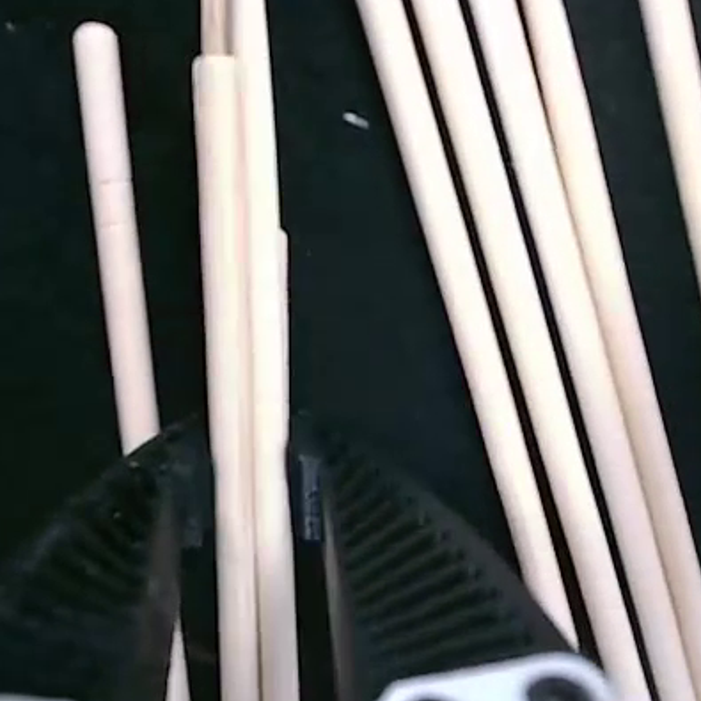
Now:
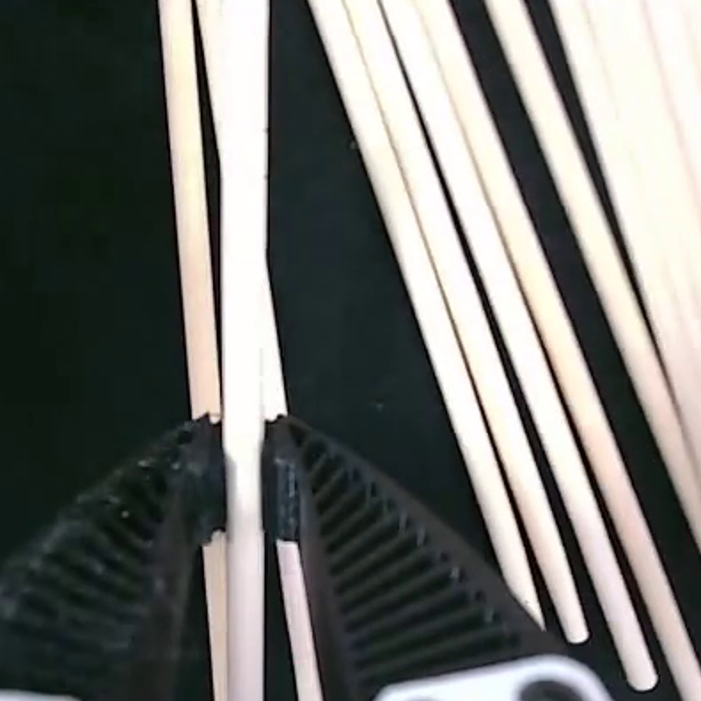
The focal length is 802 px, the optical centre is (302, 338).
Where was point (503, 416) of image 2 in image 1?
[620, 653]
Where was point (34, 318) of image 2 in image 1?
[67, 478]
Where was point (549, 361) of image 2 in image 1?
[682, 592]
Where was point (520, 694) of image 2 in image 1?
on the gripper
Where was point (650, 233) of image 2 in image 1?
out of view
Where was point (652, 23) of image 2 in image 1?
out of view
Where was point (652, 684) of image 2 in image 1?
out of view
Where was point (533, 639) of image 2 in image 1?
on the gripper
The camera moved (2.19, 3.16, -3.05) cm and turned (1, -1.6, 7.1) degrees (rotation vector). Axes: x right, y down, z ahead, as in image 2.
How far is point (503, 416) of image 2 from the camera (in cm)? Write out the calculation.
Match in image 1: (620, 653)
Lens distortion: small
Without the rotation = (620, 653) rotated by (-1, 1.6, -7.1) degrees = (687, 629)
Disparity in y = 629 - 416 = 213 px
Pixels from centre = 629 - 338 = 291 px
Depth = (focal length × move down - pixels from centre × move ahead) / disparity = (802 × 3.16 - 291 × (-3.05)) / 213 = (2534.32 - (-887.55)) / 213 = 3421.87 / 213 = 16.1 cm
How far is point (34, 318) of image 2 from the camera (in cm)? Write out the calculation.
Match in image 1: (67, 478)
Lens distortion: small
Without the rotation = (67, 478) rotated by (-1, 1.6, -7.1) degrees = (110, 518)
Disparity in y = 518 - 318 = 200 px
Pixels from centre = 518 - 338 = 180 px
Depth = (focal length × move down - pixels from centre × move ahead) / disparity = (802 × 3.16 - 180 × (-3.05)) / 200 = (2534.32 - (-549)) / 200 = 3083.32 / 200 = 15.4 cm
